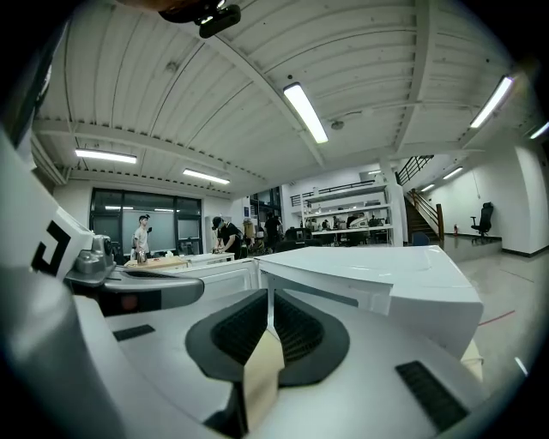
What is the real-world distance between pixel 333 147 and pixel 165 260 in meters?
3.957

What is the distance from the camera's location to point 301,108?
125.4 centimetres

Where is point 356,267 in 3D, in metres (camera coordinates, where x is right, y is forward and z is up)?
(0.144, 0.195, -0.072)

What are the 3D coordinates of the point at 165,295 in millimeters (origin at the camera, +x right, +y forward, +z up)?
(-98, 90, -65)

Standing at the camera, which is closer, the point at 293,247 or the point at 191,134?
the point at 293,247

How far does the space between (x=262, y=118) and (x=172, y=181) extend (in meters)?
3.338

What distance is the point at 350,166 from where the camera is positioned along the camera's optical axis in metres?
2.906

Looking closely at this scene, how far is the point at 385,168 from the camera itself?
2.326 m

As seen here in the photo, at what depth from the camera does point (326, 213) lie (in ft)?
9.163

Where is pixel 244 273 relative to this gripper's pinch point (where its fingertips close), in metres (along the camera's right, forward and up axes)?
(-0.075, 0.250, -0.086)

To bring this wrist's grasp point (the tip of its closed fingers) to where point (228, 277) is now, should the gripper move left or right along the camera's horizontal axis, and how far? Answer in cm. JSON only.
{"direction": "left", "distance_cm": 11.2}

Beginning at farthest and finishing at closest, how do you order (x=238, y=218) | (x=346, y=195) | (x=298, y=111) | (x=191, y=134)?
(x=238, y=218)
(x=346, y=195)
(x=191, y=134)
(x=298, y=111)

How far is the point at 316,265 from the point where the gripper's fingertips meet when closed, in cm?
16.8

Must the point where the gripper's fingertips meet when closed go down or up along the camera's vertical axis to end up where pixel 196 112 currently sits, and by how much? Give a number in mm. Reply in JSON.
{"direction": "up", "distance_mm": 1680}

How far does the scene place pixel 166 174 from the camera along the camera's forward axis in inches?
112.83

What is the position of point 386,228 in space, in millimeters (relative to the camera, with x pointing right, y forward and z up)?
(2371, 2202, -74)

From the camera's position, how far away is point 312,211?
3038 millimetres

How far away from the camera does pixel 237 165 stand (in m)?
3.112

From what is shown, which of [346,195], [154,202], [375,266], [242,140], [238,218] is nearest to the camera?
[375,266]

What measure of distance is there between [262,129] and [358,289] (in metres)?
2.549

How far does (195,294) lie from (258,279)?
0.284 metres

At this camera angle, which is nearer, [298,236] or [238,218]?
[298,236]

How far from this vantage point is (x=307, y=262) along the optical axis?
0.273 meters

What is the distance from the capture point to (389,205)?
2.222 m

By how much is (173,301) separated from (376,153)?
3895 millimetres

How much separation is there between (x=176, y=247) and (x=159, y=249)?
52.3 centimetres

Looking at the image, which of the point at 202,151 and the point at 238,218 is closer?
the point at 202,151
